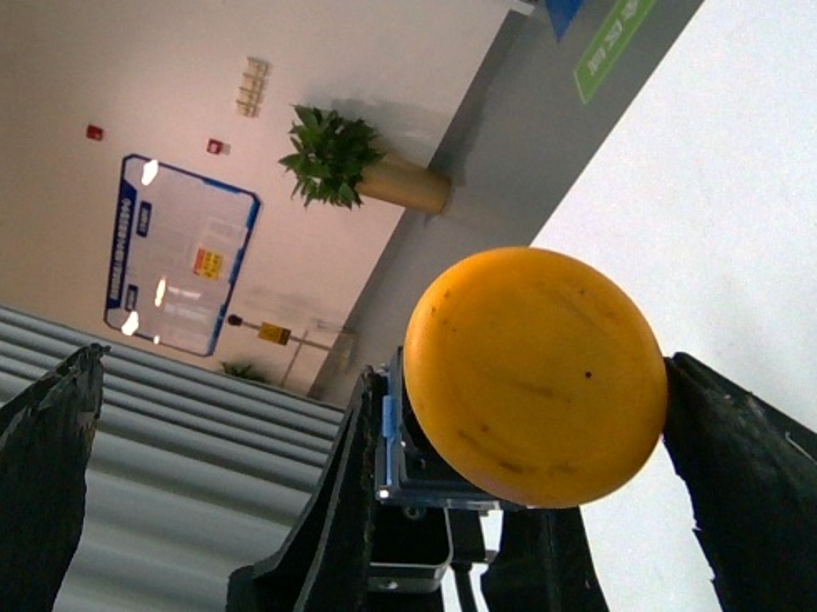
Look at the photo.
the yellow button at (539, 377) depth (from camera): 4 in
